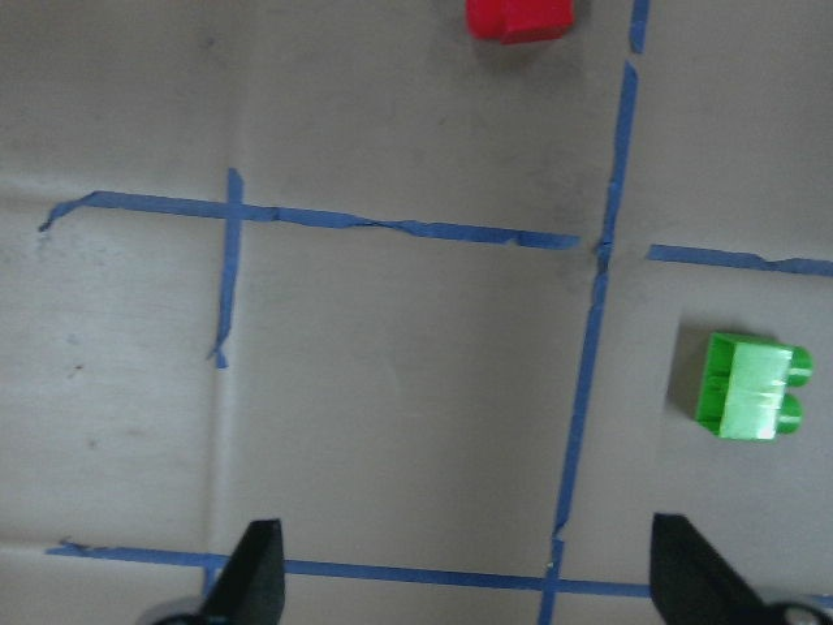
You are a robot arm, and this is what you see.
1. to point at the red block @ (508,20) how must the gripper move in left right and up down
right 3.7 cm / up 19.9 cm
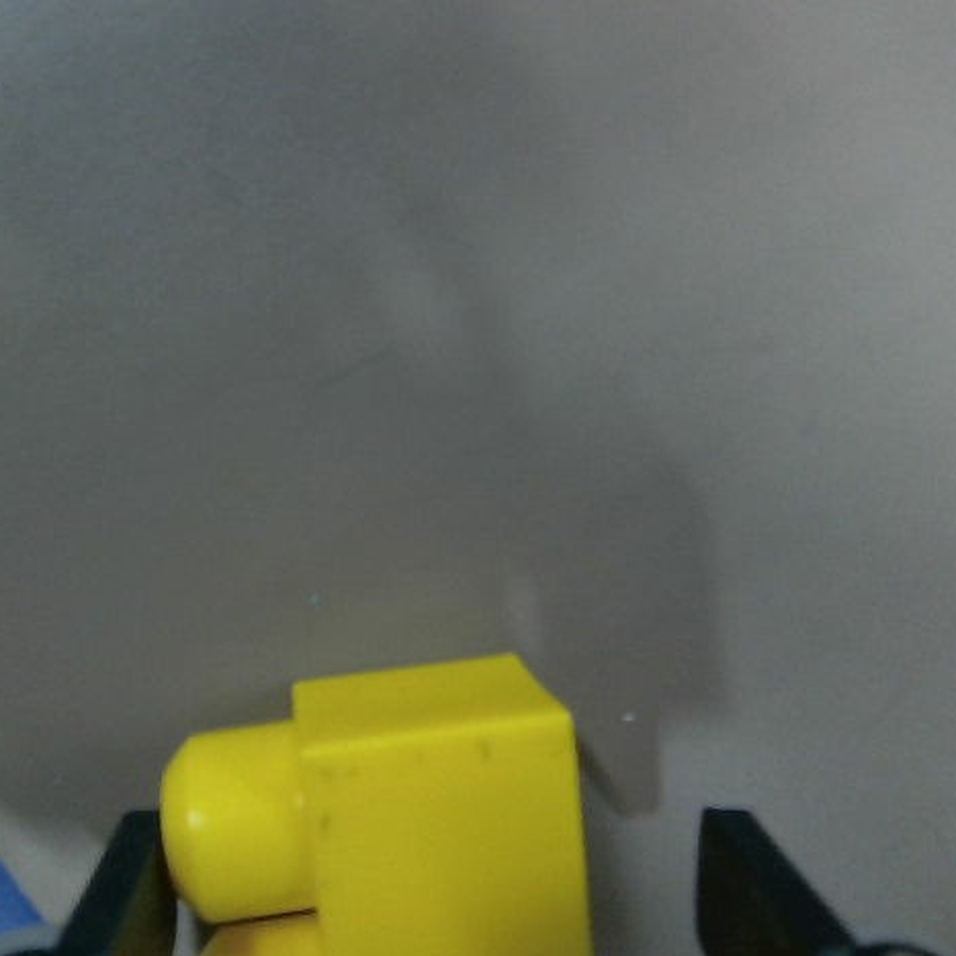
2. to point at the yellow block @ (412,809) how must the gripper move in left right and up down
left 0.6 cm / up 1.9 cm
